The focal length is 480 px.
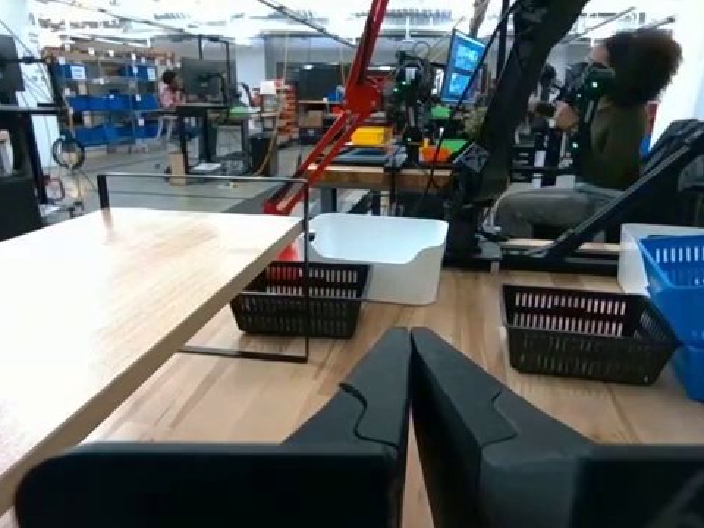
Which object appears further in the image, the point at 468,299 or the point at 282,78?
the point at 282,78

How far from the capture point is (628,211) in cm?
69.5

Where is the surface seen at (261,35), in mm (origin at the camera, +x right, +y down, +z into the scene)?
(-695, -1772, 3726)

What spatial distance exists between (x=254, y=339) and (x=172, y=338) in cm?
29.0

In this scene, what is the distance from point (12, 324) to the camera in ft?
0.802

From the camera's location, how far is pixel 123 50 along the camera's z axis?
3.715 m

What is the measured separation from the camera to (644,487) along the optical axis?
3.4 cm

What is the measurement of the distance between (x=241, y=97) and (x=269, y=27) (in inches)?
22.57

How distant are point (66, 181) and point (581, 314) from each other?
429.0 cm

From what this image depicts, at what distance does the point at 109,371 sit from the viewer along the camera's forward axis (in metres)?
0.205

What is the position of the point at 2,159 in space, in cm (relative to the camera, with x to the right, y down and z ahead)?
(-263.7, -79.2, 368.4)

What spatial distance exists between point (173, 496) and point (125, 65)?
14.488 feet

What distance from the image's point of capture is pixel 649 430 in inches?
14.79

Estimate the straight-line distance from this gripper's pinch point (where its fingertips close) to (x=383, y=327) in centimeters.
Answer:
44.2

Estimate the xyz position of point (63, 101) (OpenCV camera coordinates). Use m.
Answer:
(-2.169, -1.223, 3.665)

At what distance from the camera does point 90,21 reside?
3.646 metres

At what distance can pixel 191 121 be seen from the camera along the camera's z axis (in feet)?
12.389

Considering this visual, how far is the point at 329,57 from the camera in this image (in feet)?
12.161

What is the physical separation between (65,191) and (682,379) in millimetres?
4300

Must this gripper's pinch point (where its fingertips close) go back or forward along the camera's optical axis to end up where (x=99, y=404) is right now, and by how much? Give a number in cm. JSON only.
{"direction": "forward", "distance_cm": 8.0}

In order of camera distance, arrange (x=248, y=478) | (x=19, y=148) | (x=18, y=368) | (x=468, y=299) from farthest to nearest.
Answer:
1. (x=19, y=148)
2. (x=468, y=299)
3. (x=18, y=368)
4. (x=248, y=478)

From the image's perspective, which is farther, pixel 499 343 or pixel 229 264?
pixel 499 343

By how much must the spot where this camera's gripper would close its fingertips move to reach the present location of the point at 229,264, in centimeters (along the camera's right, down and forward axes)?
(-9.9, -2.0, 22.2)

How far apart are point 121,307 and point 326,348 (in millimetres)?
269

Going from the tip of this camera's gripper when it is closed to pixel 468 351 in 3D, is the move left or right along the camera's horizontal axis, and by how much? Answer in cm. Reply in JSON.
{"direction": "right", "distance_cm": 10.9}

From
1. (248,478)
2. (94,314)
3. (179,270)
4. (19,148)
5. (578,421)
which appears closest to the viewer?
(248,478)
